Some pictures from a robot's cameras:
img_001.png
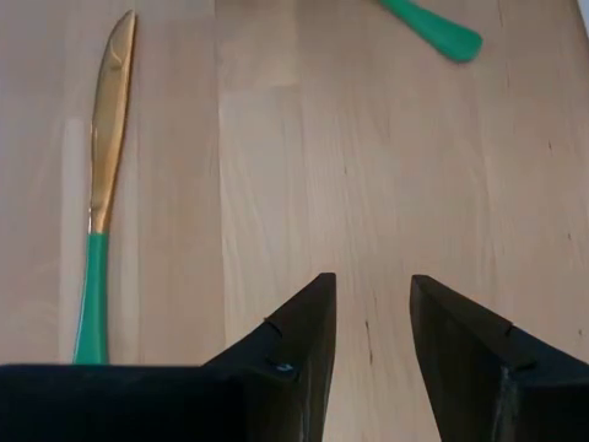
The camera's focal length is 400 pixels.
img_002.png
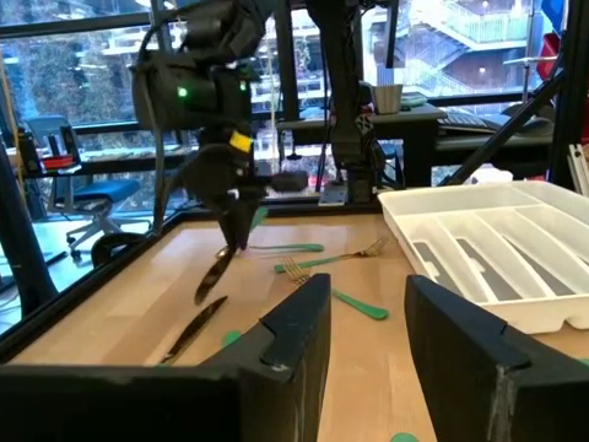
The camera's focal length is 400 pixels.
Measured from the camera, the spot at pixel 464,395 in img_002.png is 2.7 inches away.
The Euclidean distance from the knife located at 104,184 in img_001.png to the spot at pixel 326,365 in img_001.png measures 7.4 inches.
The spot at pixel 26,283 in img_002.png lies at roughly 76.1 inches from the camera.
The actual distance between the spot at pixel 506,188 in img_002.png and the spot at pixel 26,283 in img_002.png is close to 82.1 inches.
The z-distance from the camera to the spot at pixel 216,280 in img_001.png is 8.3 inches.
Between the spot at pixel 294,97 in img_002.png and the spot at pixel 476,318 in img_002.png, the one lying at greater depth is the spot at pixel 294,97 in img_002.png.
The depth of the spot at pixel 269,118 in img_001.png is 8.6 inches.
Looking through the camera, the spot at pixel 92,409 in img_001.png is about 1.4 inches away.
